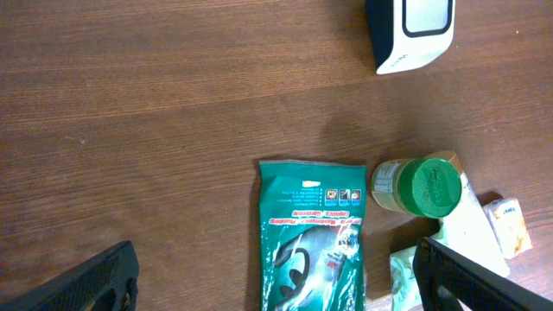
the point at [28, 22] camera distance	11.8 in
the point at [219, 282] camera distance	12.9 in
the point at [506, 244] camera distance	15.7 in
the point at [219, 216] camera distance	13.1 in
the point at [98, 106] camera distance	12.2 in
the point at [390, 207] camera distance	13.7 in
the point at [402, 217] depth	15.3 in
